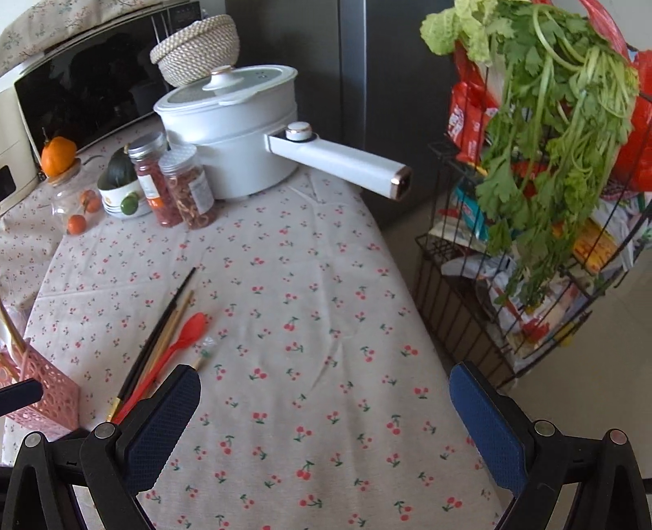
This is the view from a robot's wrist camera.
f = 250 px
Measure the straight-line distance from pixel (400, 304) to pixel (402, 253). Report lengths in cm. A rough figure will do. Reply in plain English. 49 centimeters
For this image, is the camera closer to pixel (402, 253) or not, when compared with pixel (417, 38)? no
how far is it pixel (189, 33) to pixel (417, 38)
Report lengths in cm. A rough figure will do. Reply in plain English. It's about 47 centimeters.
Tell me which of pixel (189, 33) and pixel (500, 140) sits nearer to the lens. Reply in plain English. Pixel (500, 140) is nearer the lens.
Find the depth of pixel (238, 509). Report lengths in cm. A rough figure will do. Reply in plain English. About 19 centimeters from the camera.
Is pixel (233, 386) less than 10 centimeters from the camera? no
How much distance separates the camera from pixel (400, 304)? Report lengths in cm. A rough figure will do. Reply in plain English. About 33 centimeters from the camera.
